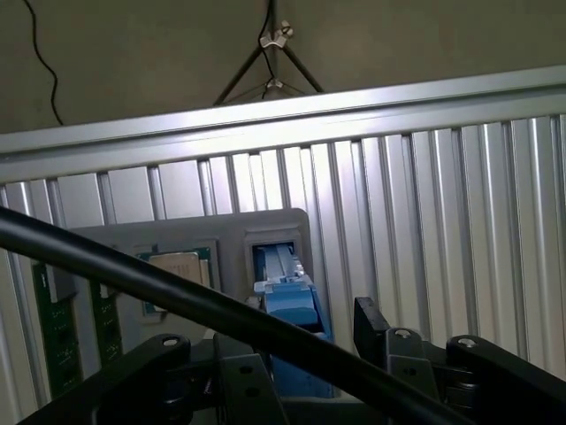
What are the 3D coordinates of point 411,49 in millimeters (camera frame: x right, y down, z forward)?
(409, -530, 1094)

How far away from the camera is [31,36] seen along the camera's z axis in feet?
3.461

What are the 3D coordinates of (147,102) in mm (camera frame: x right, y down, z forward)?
(-417, -351, 1065)

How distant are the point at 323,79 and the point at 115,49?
64.9 cm

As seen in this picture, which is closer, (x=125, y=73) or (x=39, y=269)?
(x=39, y=269)

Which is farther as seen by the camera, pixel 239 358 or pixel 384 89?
pixel 384 89

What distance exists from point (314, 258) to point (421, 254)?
0.284 feet

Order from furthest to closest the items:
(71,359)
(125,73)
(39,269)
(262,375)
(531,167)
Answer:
(125,73), (531,167), (71,359), (39,269), (262,375)

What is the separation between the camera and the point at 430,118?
0.274 m

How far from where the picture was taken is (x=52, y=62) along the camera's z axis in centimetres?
105.7

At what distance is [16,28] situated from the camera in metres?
1.054

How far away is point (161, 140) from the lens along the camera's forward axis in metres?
0.269

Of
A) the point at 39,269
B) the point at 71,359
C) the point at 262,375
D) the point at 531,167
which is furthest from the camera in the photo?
the point at 531,167

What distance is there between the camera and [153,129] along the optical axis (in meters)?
0.266

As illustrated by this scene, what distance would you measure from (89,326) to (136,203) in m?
0.099

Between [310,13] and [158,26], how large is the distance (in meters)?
0.474

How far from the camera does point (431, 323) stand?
0.283m

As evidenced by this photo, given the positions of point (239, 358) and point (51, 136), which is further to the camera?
point (51, 136)

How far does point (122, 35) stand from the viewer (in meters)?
1.062

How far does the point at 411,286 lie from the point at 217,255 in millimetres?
156

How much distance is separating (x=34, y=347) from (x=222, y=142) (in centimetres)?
22.4

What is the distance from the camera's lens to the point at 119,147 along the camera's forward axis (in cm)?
26.7

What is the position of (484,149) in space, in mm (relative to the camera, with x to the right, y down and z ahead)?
(162, -54, 277)
